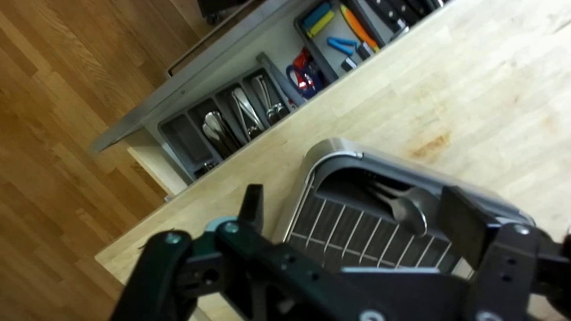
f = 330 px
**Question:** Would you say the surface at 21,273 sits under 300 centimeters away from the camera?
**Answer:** yep

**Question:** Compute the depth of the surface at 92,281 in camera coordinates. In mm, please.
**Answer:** about 1764 millimeters

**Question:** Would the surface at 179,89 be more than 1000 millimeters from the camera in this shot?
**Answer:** nope

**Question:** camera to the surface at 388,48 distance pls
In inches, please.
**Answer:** about 18.3 inches

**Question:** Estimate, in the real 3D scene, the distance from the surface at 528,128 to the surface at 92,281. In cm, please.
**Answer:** about 202.2 centimeters

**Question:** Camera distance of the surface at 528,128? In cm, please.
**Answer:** about 49.8 centimeters

